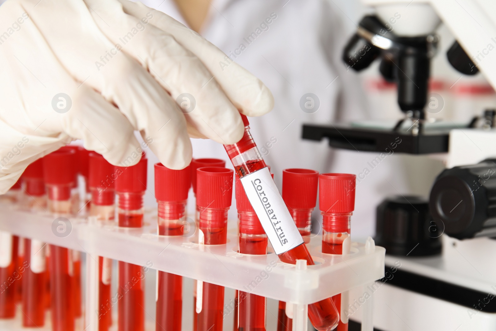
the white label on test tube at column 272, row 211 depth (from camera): 29.8 cm.
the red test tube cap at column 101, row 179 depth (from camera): 35.9 cm.
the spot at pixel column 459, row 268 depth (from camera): 35.6 cm.
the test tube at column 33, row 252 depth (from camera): 36.6 cm.
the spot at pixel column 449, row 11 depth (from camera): 34.8 cm.
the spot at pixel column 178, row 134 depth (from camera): 31.0 cm.
